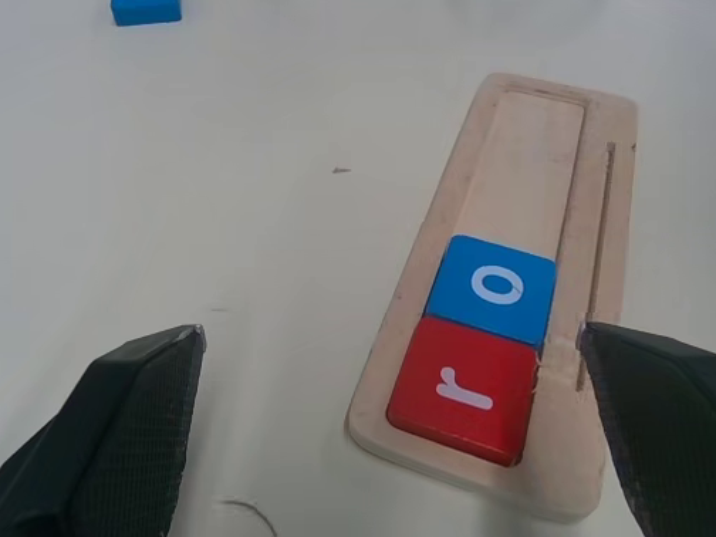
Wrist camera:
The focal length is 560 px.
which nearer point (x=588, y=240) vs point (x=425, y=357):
point (x=425, y=357)
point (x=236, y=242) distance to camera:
17 cm
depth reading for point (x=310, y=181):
19 cm
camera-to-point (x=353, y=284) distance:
17 cm
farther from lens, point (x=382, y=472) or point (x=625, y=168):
point (x=625, y=168)
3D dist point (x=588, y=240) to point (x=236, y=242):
11 cm
